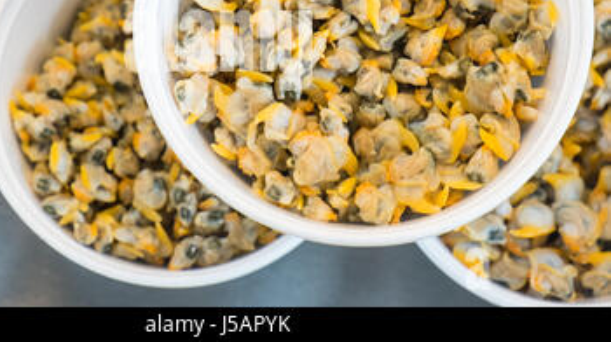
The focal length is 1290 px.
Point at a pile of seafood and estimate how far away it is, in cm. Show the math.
Location: (360, 47)
Endpoints: (175, 37), (549, 58)
Size in pixels = √((549 - 175)² + (58 - 37)²) = 375 px
Real size ≈ 9.8 cm
Depth = focal length × real size / size in pixels = 1290 × 9.8 / 375 = 33.7 cm
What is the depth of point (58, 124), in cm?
38.1
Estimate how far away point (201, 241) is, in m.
0.38
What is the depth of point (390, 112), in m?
0.34
